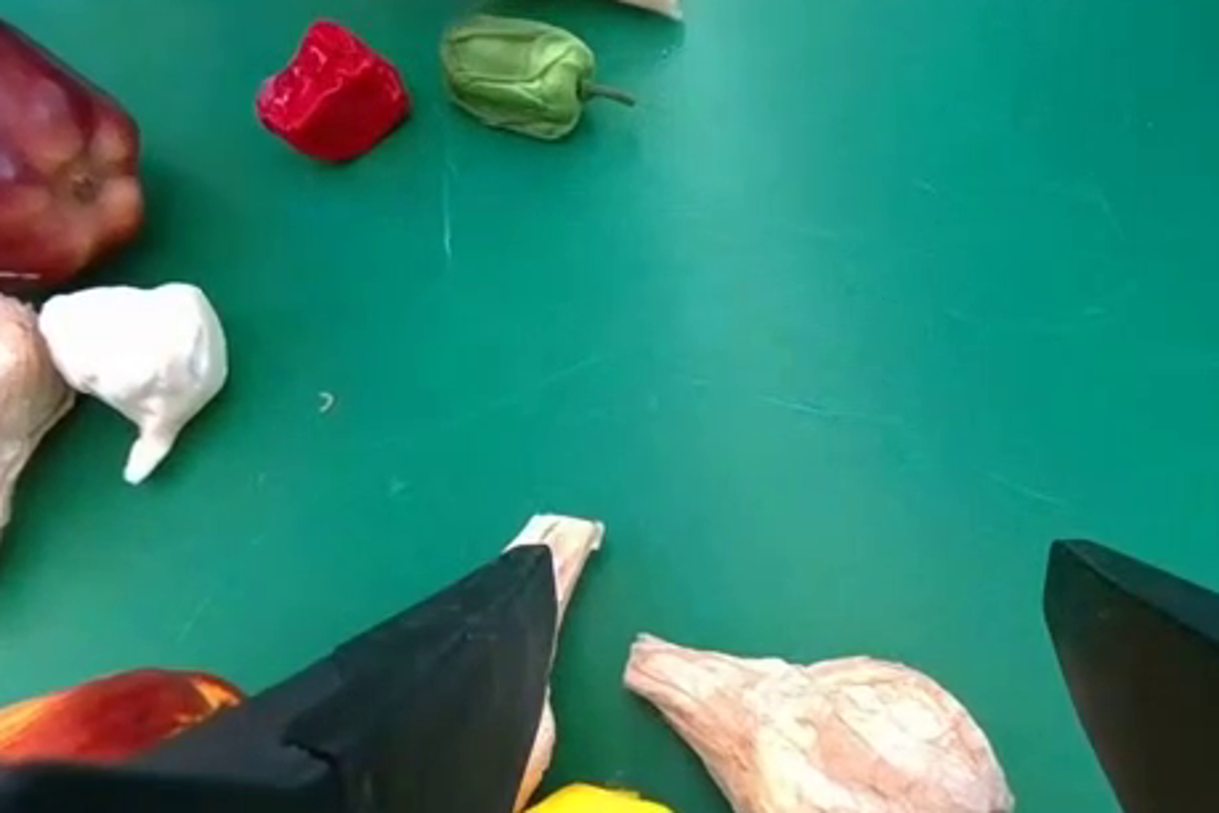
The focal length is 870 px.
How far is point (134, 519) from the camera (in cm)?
19.1
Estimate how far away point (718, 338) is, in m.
0.206
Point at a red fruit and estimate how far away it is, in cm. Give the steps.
Position in the image: (330, 104)
Edge pixels: (295, 147), (374, 54)
Apparent span = √((374 − 295)² + (147 − 54)²) = 122 px
Actual span ≈ 3.0 cm
Depth = focal length × actual span ÷ apparent span = 870 × 3.0 ÷ 122 = 21.4 cm
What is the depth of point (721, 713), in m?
0.154
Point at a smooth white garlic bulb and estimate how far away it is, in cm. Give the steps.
Position in the image: (136, 338)
Edge pixels: (105, 288), (188, 424)
Apparent span = √((188 − 105)² + (424 − 288)²) = 159 px
Actual span ≈ 3.2 cm
Depth = focal length × actual span ÷ apparent span = 870 × 3.2 ÷ 159 = 17.5 cm
